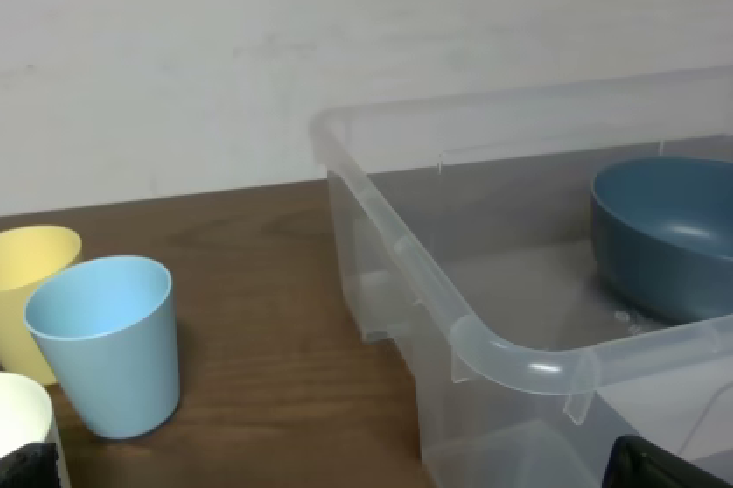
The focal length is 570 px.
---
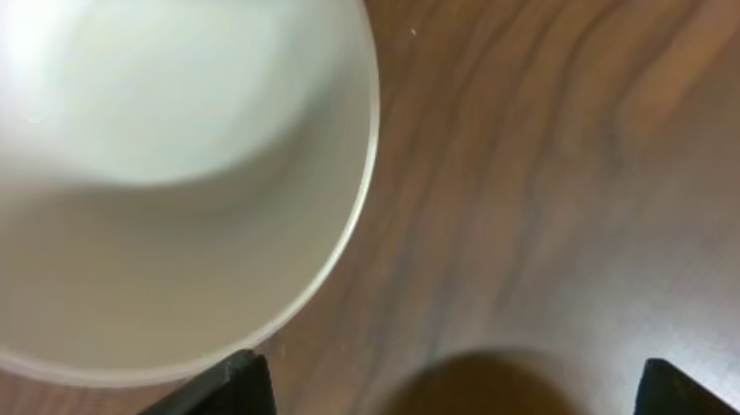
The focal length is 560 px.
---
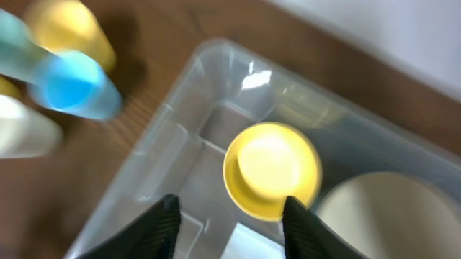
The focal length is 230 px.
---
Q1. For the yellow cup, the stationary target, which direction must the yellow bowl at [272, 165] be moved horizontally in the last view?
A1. left

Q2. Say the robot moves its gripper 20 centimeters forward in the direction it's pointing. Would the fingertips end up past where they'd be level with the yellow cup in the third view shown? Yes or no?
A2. no

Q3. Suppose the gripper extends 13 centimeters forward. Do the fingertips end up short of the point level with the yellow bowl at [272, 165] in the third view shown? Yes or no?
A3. yes

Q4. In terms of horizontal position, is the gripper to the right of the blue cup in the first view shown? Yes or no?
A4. yes

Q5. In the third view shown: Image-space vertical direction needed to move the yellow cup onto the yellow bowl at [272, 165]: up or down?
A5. down

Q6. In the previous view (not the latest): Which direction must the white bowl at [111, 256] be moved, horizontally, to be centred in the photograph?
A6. right

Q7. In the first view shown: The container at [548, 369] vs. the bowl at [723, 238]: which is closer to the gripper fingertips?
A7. container

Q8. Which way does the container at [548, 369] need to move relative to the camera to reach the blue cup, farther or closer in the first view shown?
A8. farther

